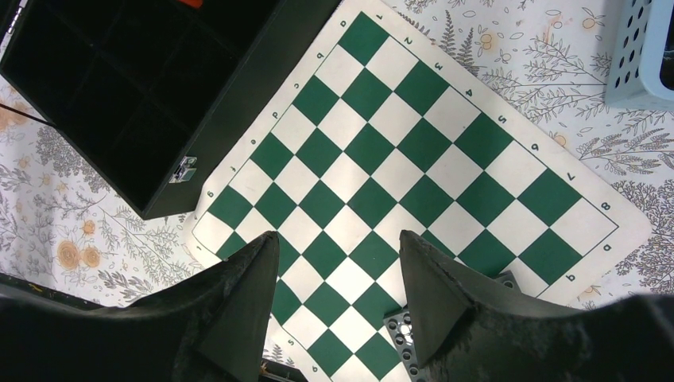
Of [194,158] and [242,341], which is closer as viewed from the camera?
[242,341]

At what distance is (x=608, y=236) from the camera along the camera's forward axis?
0.287 metres

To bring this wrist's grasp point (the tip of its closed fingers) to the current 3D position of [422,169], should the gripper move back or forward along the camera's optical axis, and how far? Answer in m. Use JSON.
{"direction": "forward", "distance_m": 0.175}

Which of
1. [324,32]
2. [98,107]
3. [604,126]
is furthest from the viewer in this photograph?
[98,107]

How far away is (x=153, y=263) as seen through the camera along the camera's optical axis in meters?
0.421

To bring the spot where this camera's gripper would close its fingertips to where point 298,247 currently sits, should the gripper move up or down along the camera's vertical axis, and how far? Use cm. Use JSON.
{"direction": "down", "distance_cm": 3.7}

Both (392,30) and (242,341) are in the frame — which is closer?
(242,341)

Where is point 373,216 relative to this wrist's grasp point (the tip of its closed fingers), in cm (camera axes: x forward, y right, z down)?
(19.1, 3.3, 0.3)

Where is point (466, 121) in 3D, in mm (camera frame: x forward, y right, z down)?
(310, 115, -67)

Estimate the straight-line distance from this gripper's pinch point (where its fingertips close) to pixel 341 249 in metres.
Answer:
0.206

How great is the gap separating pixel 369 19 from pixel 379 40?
23 millimetres

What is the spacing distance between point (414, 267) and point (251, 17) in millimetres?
311

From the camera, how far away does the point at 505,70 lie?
0.299m

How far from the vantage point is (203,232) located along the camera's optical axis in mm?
394

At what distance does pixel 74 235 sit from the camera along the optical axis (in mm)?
454

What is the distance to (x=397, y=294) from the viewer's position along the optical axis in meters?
0.340

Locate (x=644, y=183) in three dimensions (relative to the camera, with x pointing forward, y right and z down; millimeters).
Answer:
(278, 249, -9)

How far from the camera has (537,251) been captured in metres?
0.303

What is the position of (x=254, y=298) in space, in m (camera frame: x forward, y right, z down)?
(0.109, -0.027, 0.033)

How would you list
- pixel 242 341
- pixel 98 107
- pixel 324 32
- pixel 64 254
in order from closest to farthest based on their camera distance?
pixel 242 341
pixel 324 32
pixel 98 107
pixel 64 254

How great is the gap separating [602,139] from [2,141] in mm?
717

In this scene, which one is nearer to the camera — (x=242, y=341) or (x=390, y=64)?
(x=242, y=341)

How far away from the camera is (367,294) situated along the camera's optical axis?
13.70 inches

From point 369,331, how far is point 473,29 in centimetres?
30.3

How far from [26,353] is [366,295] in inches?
13.00

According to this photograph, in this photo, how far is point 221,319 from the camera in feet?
0.261

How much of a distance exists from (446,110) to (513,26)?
0.088 m
